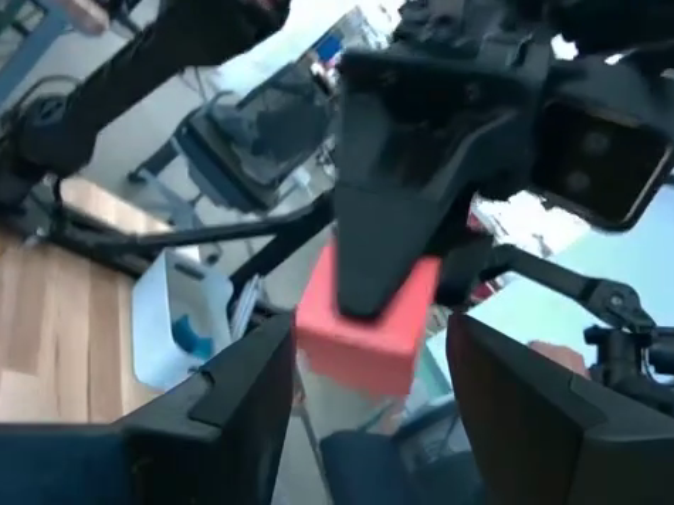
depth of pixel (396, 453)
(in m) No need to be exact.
That's 1.77 m.

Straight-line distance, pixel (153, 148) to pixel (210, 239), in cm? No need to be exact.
It comes to 246 cm.

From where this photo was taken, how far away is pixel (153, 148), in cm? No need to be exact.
I'd estimate 288 cm.

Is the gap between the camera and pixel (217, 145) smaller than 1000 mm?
no

